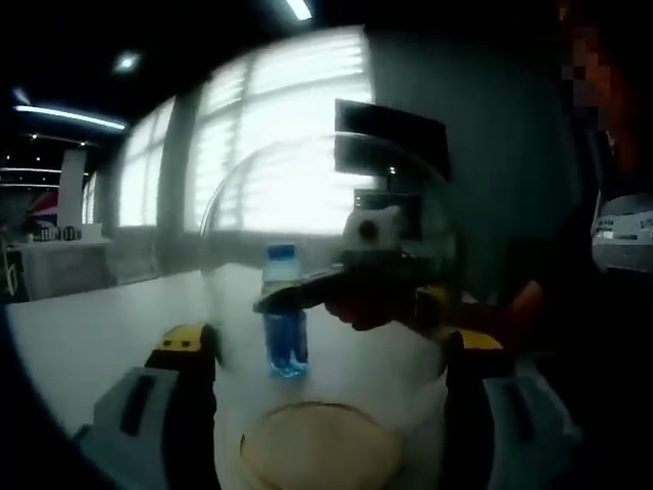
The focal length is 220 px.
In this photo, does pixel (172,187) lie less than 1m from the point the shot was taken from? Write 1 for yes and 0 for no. 0
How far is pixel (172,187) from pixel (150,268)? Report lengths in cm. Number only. 96.2
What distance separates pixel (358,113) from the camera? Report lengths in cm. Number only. 87.0
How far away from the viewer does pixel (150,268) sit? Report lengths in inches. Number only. 60.5
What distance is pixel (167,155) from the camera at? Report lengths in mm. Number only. 2013
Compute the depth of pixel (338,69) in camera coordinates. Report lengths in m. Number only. 1.354
